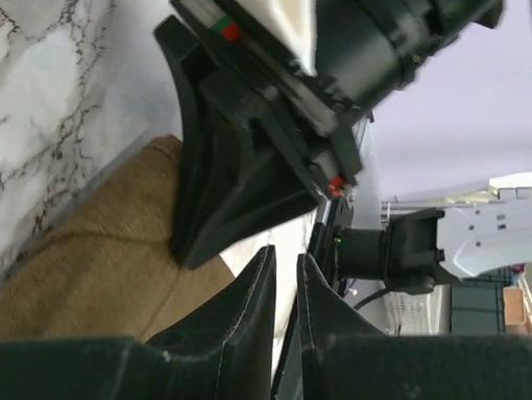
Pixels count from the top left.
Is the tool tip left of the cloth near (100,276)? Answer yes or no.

No

